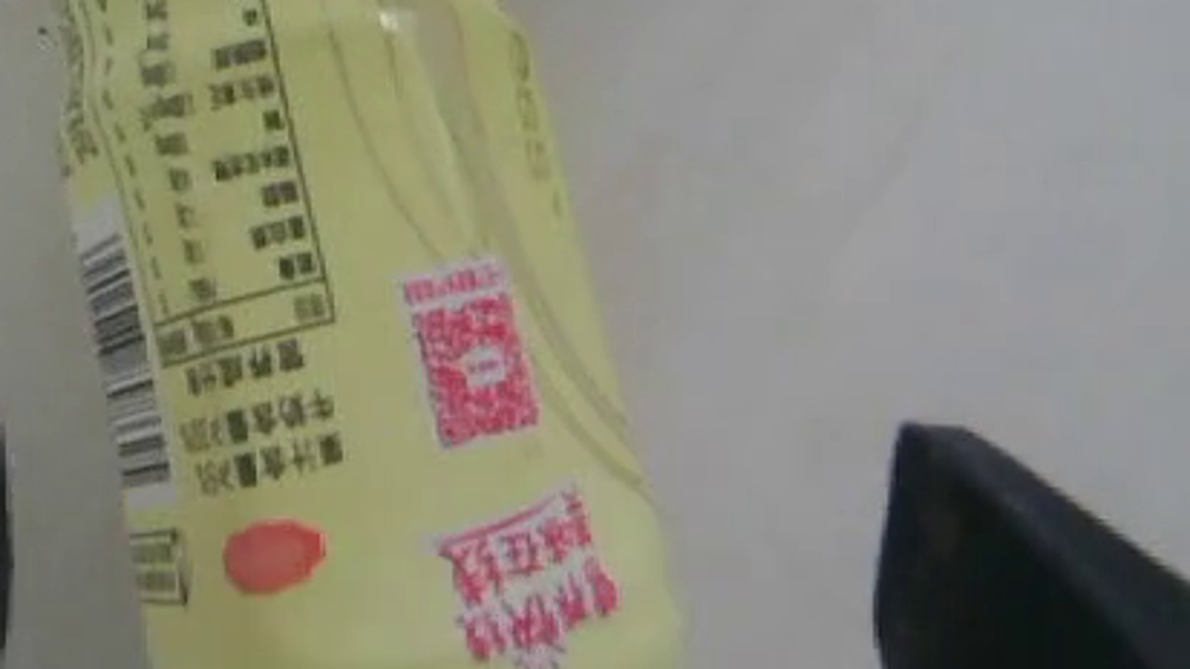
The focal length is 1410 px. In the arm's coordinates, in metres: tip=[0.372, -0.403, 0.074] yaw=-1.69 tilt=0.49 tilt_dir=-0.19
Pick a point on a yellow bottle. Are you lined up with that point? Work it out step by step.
Yellow bottle: at (312, 243)
Going straight down, the gripper lands at: (453, 490)
Gap right in the image ≈ -0.014 m
Gap up in the image ≈ 0.026 m
Image right, in the arm's axes = (cos(yaw), sin(yaw)) = (cos(-1.69), sin(-1.69)) = (-0.119, -0.993)
Image up, in the arm's axes = (-sin(yaw), cos(yaw)) = (0.993, -0.119)
Move = gap right × image right + gap up × image up = -0.014 × (-0.119, -0.993) + 0.026 × (0.993, -0.119) = (0.027, 0.011) m
New position = tip + move = (0.372, -0.403) + (0.027, 0.011) = (0.399, -0.392) m
Length of the move = √(0.027² + 0.011²) = 0.029 m
Lined up (within 0.02 m)? 0.029 ≥ 0.02, so no
